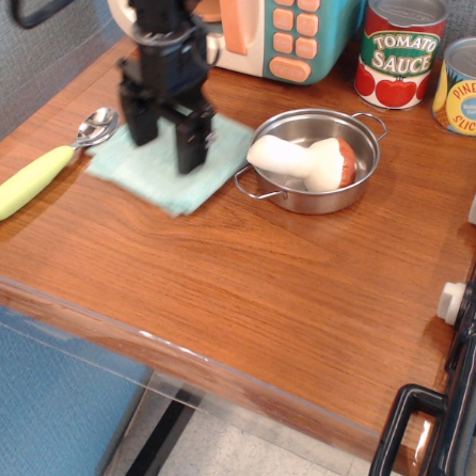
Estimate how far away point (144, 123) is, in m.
0.537
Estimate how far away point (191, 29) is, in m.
0.470
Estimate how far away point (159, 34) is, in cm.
45.5
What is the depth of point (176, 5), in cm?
44.8
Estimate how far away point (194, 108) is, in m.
0.472
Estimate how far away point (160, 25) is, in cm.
45.1
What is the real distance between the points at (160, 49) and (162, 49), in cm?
0.2
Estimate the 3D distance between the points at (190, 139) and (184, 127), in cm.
1.1
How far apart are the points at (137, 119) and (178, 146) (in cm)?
5.6
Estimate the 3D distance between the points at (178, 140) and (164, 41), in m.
0.076
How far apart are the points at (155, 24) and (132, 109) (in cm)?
8.8
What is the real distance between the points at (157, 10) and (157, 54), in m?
0.032
